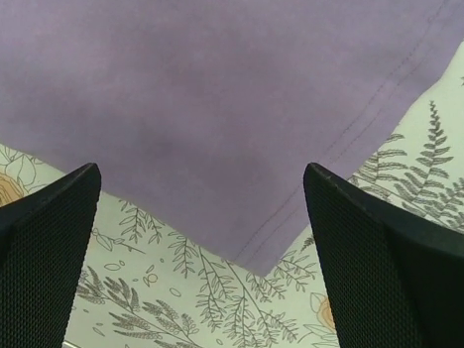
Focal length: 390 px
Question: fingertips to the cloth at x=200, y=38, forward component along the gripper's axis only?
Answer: 60 mm.

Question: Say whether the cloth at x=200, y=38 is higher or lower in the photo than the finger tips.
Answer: Higher.

